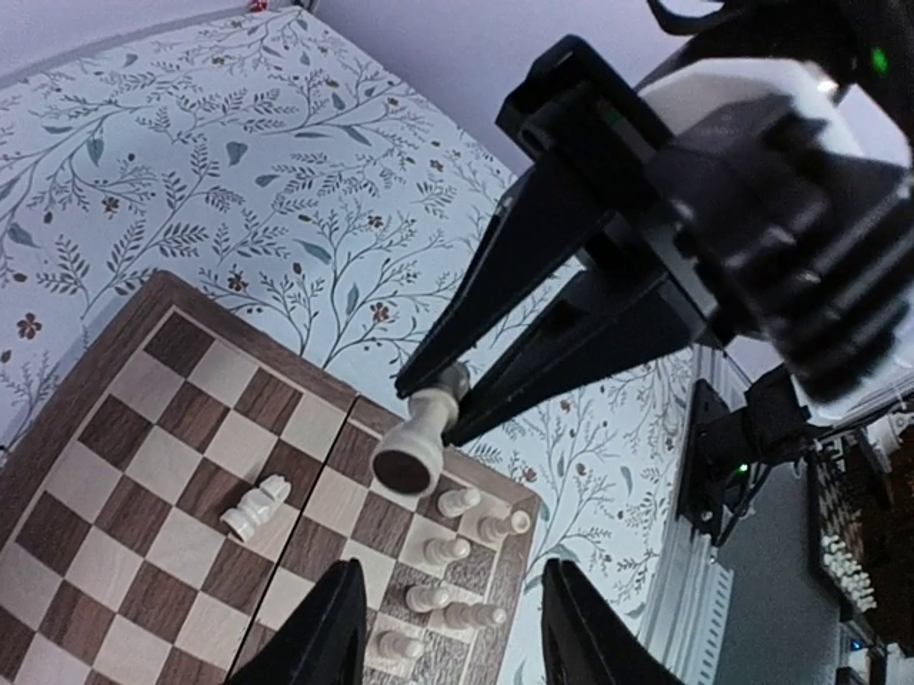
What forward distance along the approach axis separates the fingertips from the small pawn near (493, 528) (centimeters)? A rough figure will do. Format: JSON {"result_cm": 13}
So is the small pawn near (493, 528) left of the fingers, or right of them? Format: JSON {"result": "right"}
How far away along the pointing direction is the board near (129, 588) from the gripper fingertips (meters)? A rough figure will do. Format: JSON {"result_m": 0.04}
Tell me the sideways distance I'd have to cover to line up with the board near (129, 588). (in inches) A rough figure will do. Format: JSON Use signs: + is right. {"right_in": -6}
